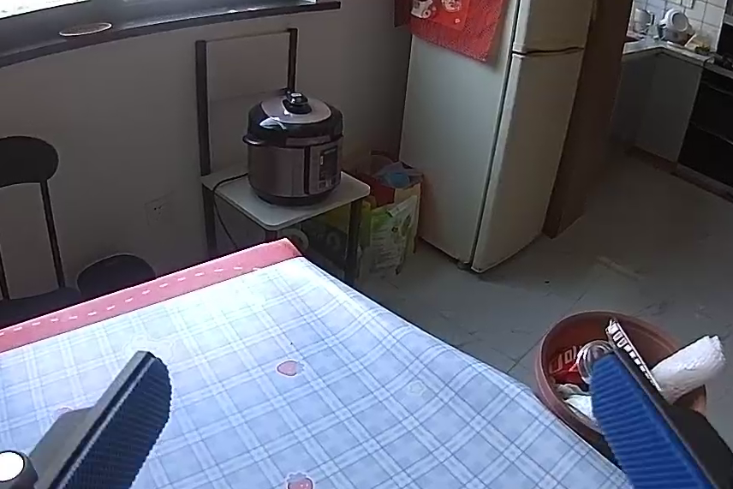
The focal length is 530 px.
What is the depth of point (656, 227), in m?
2.505
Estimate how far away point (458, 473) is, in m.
0.476
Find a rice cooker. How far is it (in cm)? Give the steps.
Location: (294, 139)
Opposite edges: (294, 92), (294, 205)
Apparent size = 205 − 92 = 113 px
Physical size ≈ 31.7 cm
Distance from the camera = focal length × physical size / apparent size = 530 × 31.7 / 113 = 148.7 cm
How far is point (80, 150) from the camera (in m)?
1.280
